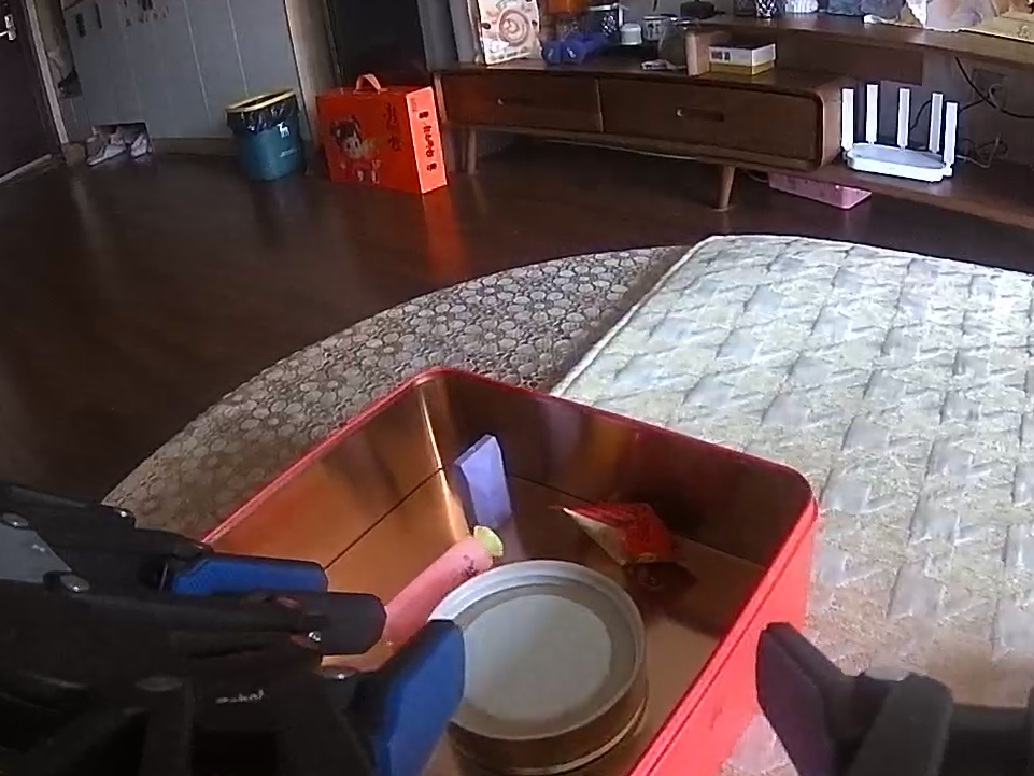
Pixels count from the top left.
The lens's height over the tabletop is 23.9 centimeters.
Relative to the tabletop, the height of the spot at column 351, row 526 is 1.9 centimeters.
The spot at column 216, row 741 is 17.1 centimeters above the tabletop.
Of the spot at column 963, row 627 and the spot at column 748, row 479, the spot at column 748, row 479 is higher.
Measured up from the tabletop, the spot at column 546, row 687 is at 2.9 centimeters.
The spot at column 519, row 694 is 2.9 centimeters above the tabletop.
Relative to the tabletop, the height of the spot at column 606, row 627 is 2.9 centimeters.
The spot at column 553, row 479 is 2.2 centimeters above the tabletop.
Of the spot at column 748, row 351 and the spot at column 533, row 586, the spot at column 748, row 351 is lower.
